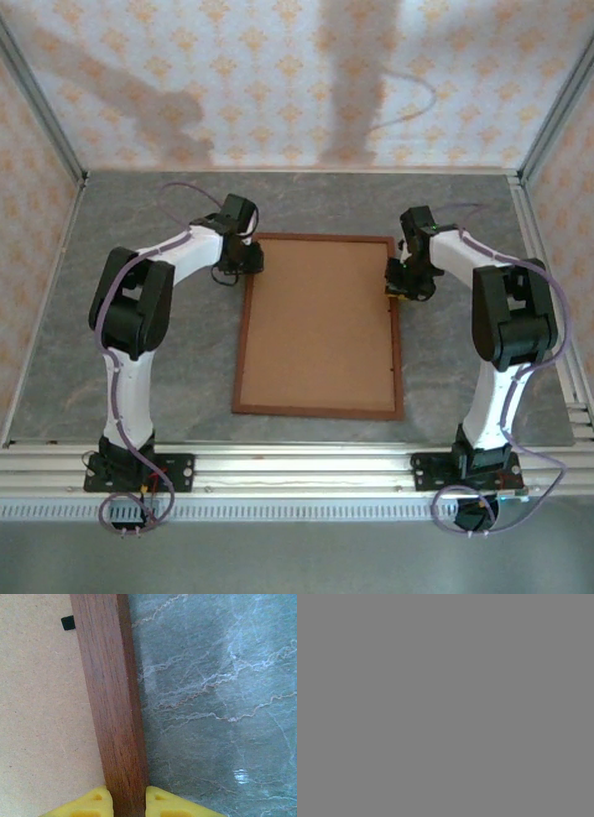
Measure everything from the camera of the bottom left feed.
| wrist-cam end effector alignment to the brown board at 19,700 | Left: 53 mm; up: 38 mm |
